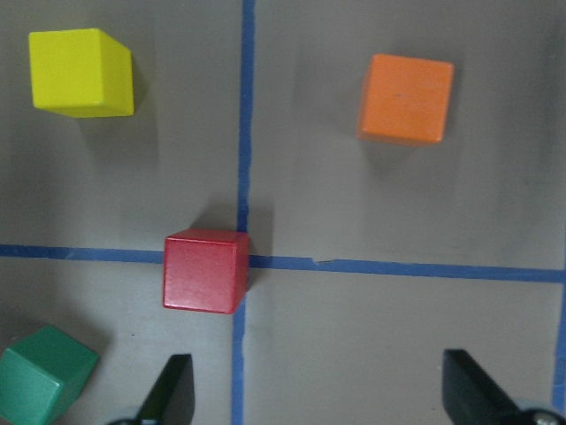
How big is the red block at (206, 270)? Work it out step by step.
True span: about 6.0 cm
Opposite edges: (164, 268), (247, 273)
Apparent span = sqrt((247 - 164)^2 + (273 - 268)^2) = 83 px
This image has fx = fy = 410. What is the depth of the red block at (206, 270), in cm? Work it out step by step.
Depth = focal length * true span / apparent span = 410 * 6.0 / 83 = 29.6 cm
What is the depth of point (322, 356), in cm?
32.1
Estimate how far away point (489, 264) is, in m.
0.306
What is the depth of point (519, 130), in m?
0.296
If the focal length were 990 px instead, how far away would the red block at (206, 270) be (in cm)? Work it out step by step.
Depth = focal length * true span / apparent span = 990 * 6.0 / 83 = 71.6 cm
